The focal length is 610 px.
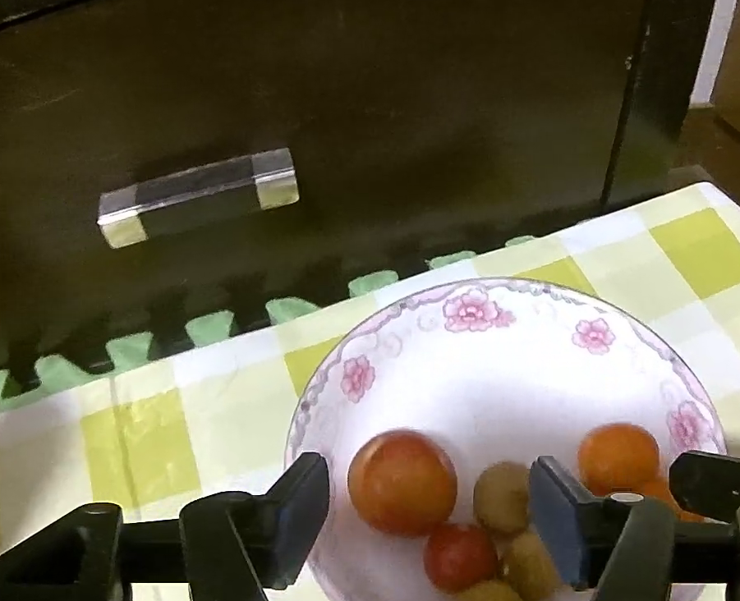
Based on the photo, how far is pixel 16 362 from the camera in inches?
12.14

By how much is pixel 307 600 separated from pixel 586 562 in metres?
0.17

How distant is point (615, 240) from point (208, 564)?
1.035 feet

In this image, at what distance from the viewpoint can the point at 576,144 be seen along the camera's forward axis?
0.32 meters

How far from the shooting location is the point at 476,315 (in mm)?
289

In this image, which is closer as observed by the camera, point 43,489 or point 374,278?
point 43,489

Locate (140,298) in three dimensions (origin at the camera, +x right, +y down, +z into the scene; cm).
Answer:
(-12.0, -0.2, 30.7)

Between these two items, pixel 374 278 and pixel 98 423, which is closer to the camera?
pixel 98 423

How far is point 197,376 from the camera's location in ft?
0.99

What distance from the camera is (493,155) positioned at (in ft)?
1.01

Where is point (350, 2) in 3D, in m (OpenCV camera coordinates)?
(-0.010, -0.122, 0.230)

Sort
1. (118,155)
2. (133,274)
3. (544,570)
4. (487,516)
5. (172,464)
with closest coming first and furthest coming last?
(544,570) < (487,516) < (118,155) < (172,464) < (133,274)

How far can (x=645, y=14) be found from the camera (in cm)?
26.2

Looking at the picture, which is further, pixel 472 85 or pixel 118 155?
pixel 472 85

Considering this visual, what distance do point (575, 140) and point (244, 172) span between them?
17.7cm

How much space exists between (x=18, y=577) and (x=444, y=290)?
235 mm

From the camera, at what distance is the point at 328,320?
0.32m

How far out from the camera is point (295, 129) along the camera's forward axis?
267mm

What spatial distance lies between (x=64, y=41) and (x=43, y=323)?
0.15m

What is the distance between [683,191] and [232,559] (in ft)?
1.21

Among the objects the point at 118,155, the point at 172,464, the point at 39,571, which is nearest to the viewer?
the point at 39,571

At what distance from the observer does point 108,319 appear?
0.31m

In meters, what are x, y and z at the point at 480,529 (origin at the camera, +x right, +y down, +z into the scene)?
(0.041, 0.087, 0.219)
